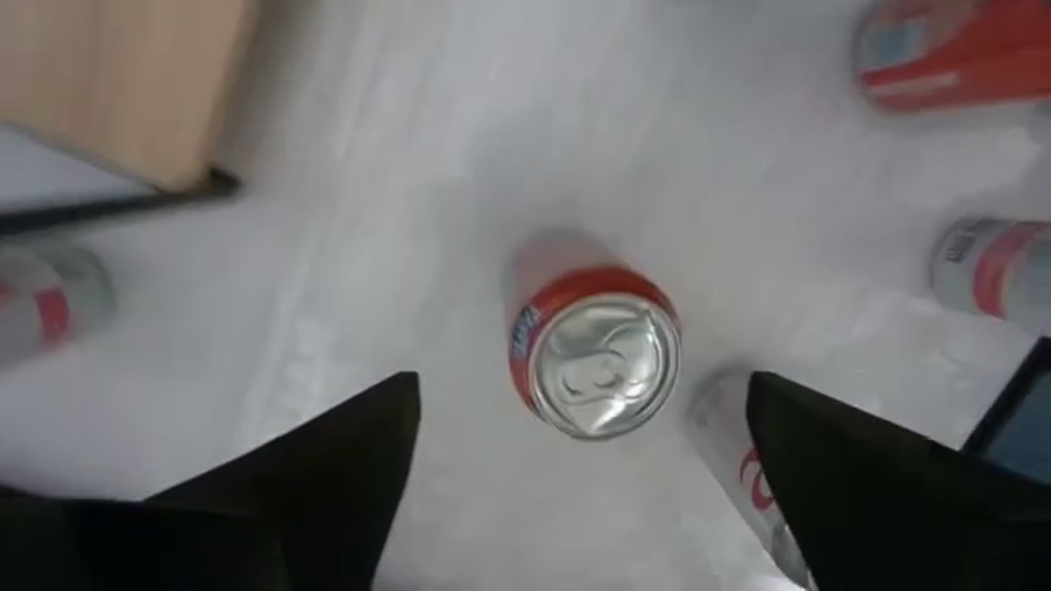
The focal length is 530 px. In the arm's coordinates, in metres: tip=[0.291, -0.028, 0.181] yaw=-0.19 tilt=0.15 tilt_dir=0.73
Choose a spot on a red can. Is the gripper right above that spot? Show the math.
Red can: pixel (593, 355)
Spot straight below the gripper: (544, 316)
Gap right in the image: about 0.014 m
Gap up in the image: about -0.010 m
Image right, in the arm's axes = (cos(yaw), sin(yaw)) = (cos(-0.19), sin(-0.19)) = (0.982, -0.189)
Image up, in the arm's axes = (-sin(yaw), cos(yaw)) = (0.189, 0.982)
Move = gap right * image right + gap up * image up = 0.014 * (0.982, -0.189) + (-0.010) * (0.189, 0.982) = (0.012, -0.012) m
Goal = tip + move = (0.291, -0.028) + (0.012, -0.012) = (0.303, -0.040) m
Distance to move = sqrt(0.012^2 + (-0.012)^2) = 0.017 m
Lined up (within 0.02 m)? 0.017 < 0.02, so yes
